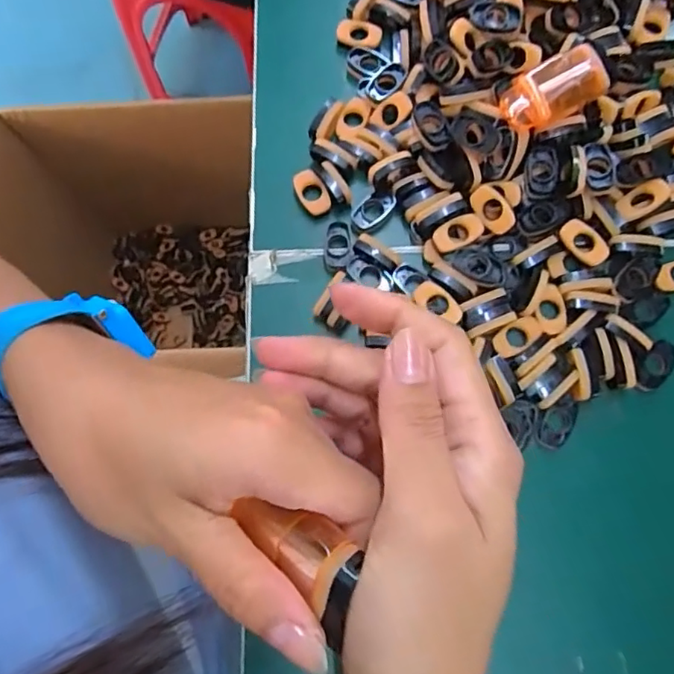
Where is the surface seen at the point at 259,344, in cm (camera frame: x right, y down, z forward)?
(-2.7, 0.2, 19.9)

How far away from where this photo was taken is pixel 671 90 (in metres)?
0.396

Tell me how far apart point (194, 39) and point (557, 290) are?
126.1 cm

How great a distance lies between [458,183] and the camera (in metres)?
0.368

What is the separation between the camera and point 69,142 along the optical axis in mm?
784

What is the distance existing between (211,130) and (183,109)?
0.045 m

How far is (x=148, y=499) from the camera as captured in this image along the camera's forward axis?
0.522ft

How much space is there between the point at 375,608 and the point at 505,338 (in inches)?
9.76

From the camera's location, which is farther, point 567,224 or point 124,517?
point 567,224

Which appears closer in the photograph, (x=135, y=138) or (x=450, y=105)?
(x=450, y=105)

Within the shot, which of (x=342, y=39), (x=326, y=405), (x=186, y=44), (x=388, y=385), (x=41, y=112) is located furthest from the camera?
(x=186, y=44)

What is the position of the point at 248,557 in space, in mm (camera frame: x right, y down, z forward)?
(-25, 62, 159)

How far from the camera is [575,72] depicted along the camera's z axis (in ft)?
1.172

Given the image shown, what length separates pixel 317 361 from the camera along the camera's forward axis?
0.649 feet

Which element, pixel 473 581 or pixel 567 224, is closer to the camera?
pixel 473 581

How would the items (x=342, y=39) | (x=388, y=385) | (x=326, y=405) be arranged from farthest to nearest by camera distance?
(x=342, y=39), (x=326, y=405), (x=388, y=385)

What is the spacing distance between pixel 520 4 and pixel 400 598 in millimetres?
387

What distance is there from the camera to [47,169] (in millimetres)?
807

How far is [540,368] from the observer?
34.8 centimetres

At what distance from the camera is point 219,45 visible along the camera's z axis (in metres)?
1.349

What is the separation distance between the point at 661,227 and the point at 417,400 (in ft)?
0.940

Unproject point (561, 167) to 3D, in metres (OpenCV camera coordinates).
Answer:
(0.146, -0.110, 0.370)

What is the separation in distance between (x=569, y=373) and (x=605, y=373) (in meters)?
0.024
